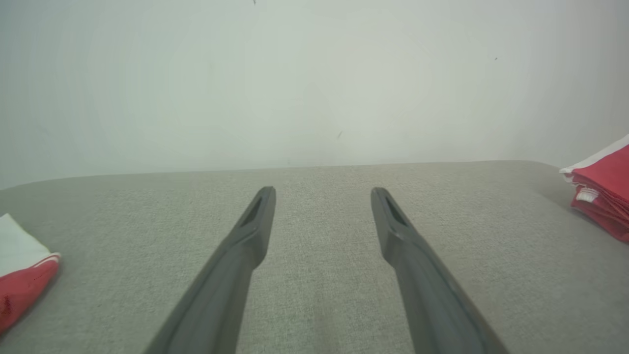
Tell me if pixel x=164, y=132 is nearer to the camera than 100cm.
Yes.
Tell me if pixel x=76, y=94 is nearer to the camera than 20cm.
No.
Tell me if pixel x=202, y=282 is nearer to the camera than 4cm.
No.
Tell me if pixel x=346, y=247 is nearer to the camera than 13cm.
No.
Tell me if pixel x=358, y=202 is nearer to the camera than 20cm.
No.
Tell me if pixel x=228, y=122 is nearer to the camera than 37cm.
No.
